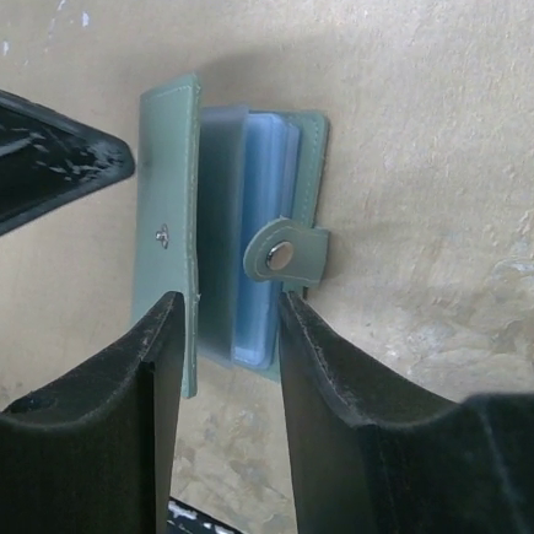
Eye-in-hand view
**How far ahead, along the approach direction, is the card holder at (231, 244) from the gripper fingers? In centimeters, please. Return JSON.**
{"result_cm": 3.8}

